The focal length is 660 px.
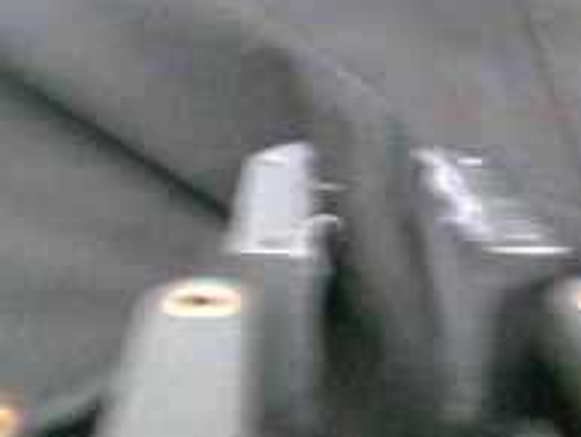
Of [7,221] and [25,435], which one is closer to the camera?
[25,435]

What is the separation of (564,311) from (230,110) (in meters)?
0.07

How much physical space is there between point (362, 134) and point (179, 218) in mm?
35

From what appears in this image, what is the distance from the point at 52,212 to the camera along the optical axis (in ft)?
0.36

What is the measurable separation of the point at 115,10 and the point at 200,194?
39mm

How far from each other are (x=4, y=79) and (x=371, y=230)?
0.08 metres

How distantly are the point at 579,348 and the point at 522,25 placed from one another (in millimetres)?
97

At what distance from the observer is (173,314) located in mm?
70

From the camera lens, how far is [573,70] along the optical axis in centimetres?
13.4

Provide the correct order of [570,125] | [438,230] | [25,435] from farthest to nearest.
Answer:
[570,125], [438,230], [25,435]

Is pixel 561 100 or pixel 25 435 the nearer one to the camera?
pixel 25 435

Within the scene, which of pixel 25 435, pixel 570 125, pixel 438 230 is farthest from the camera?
pixel 570 125

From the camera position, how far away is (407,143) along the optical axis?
0.11 m

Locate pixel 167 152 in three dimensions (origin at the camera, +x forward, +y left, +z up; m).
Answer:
(0.116, 0.022, 0.012)

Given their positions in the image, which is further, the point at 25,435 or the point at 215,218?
the point at 215,218

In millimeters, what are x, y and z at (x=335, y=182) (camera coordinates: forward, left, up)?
(105, -7, 6)

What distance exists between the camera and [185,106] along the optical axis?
4.65 inches

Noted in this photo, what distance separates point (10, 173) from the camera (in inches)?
4.51

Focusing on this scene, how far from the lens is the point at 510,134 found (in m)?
0.13

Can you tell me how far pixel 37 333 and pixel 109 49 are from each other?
5.3 centimetres

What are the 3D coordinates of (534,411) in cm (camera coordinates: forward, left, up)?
(7.8, -2.9, -2.3)

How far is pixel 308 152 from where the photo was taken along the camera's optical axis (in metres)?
0.11

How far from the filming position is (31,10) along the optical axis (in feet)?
0.41
